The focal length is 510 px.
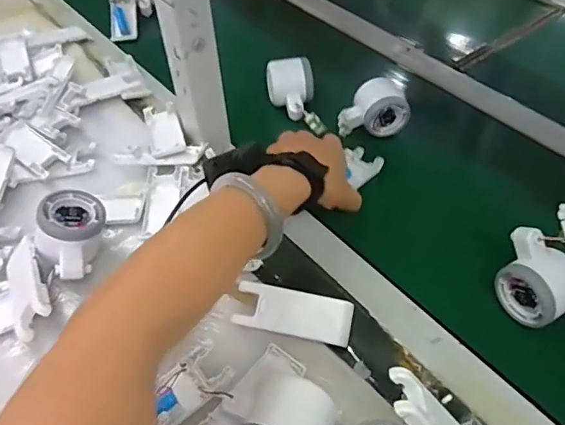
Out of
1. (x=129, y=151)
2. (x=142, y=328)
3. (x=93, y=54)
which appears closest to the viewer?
(x=142, y=328)

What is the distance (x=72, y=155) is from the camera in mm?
604

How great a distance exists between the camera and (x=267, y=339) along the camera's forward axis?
438 millimetres

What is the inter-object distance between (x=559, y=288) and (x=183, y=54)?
0.42 m

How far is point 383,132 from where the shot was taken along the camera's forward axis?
2.073ft

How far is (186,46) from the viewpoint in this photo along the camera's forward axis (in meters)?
0.51

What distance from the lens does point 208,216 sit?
0.34 meters

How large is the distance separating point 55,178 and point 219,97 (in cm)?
20.3

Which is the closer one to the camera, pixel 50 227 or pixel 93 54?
pixel 50 227

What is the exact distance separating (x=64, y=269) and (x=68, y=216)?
2.01 inches

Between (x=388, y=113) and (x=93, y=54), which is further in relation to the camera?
(x=93, y=54)

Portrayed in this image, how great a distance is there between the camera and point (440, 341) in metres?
0.44

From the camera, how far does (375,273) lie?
49.3cm

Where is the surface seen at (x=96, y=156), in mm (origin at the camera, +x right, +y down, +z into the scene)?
(-217, -66, 605)

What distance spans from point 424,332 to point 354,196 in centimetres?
15.5

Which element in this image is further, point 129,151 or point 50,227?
point 129,151

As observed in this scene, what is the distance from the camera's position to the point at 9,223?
0.55 meters

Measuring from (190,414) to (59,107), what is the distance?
0.42 metres

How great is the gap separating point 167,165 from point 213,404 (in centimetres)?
27.4

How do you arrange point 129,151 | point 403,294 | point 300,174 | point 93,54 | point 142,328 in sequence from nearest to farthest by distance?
point 142,328, point 300,174, point 403,294, point 129,151, point 93,54

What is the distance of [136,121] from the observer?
641mm

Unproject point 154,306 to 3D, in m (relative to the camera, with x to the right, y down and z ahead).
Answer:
(-0.076, 0.056, 0.308)

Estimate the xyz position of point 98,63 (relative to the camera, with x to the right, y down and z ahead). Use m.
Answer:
(-0.262, -0.214, 0.733)
